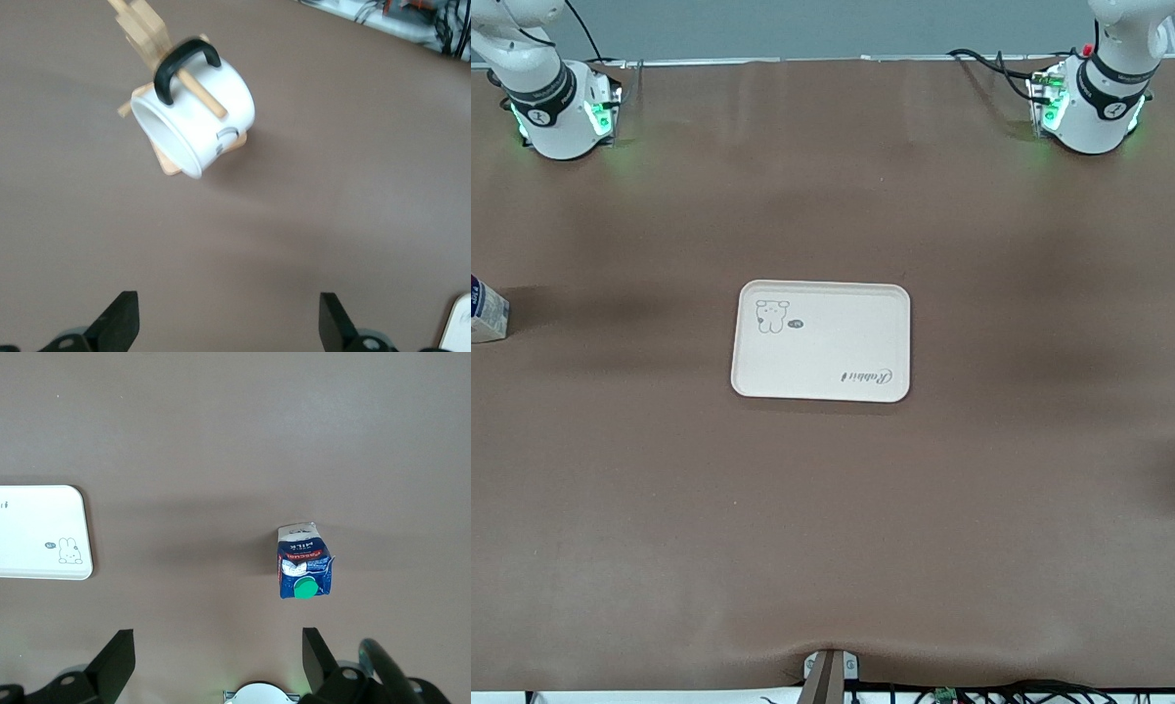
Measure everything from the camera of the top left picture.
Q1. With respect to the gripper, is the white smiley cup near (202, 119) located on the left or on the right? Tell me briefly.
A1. Left, that's it.

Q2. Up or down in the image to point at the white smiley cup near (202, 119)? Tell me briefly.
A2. Up, toward the white smiley cup near (202, 119).

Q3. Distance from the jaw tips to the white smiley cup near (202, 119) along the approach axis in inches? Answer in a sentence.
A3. That'd be 4.5 in.

